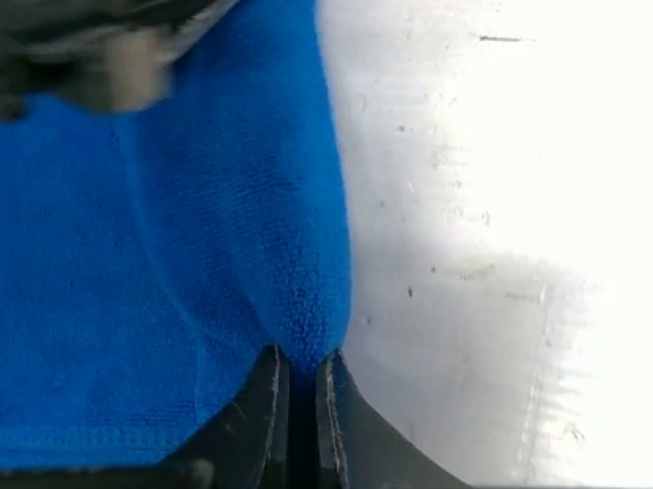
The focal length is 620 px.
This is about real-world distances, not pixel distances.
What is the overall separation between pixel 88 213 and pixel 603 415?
150 millimetres

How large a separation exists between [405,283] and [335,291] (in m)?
0.028

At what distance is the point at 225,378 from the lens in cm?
16.1

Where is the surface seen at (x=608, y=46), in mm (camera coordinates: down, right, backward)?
(-47, 66, -151)

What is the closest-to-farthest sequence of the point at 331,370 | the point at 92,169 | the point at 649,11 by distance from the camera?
the point at 331,370 → the point at 649,11 → the point at 92,169

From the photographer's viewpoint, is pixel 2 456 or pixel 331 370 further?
pixel 2 456

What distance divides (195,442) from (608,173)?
4.57 inches

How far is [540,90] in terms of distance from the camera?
0.507 feet

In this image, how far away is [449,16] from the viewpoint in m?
0.160

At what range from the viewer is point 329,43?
0.168 m

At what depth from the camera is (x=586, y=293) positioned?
0.151m

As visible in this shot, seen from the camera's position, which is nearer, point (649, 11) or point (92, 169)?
point (649, 11)

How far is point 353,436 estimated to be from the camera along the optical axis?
3.53 inches

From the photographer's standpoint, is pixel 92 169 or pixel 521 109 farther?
pixel 92 169

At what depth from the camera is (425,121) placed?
0.530 ft

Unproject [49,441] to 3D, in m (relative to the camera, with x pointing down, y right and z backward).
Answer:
(0.062, -0.088, -0.189)

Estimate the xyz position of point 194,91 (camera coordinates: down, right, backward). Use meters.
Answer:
(-0.038, -0.033, -0.156)

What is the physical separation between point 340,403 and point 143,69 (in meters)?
0.068

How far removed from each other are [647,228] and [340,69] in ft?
0.282

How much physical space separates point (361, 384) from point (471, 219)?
0.052 meters

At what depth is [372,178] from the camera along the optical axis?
0.165 meters

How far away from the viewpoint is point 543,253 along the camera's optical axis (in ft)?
0.505

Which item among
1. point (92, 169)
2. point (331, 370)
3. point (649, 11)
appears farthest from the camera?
point (92, 169)
